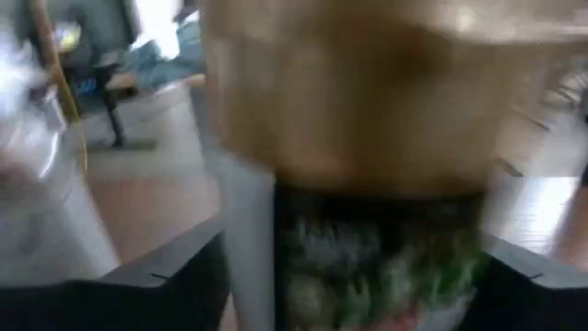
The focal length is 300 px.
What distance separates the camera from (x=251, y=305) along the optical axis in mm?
68

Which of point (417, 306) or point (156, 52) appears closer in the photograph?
point (417, 306)

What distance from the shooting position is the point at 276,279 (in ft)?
0.208

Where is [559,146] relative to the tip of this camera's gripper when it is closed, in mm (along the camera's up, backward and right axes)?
(197, -2361, 2161)

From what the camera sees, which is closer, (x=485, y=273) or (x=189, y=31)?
(x=485, y=273)

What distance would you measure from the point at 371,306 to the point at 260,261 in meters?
0.025

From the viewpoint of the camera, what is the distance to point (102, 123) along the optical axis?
10.799 feet

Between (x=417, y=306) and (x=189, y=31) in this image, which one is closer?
(x=417, y=306)

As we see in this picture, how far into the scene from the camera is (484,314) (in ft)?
0.229

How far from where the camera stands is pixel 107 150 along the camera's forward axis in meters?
2.995

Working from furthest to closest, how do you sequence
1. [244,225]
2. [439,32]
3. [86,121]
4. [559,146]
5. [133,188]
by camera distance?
1. [86,121]
2. [559,146]
3. [133,188]
4. [244,225]
5. [439,32]

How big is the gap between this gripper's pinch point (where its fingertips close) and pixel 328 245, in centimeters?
5.2

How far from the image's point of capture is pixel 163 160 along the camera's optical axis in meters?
2.669

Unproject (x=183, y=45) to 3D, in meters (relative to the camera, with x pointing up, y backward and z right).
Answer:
(0.628, -1.518, -0.601)

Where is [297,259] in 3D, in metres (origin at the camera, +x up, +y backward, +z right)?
(-0.019, -0.060, -0.001)

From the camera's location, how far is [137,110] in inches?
152.14

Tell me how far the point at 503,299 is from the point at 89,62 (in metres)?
2.955

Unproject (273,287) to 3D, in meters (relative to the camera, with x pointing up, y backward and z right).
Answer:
(-0.026, -0.064, -0.006)

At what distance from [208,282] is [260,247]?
25 millimetres

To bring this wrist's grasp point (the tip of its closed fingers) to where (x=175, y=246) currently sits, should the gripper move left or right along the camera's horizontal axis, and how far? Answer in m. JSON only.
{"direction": "left", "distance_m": 0.041}

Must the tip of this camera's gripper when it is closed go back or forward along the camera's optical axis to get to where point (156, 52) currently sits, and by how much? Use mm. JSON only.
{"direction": "forward", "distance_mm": 1396}

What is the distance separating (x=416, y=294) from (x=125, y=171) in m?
2.872

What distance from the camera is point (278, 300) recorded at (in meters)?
0.065

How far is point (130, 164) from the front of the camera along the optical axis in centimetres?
263.8

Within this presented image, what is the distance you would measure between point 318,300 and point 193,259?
0.030 meters

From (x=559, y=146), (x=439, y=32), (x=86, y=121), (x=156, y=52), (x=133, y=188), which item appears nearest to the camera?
(x=439, y=32)

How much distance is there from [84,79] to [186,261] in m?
2.927
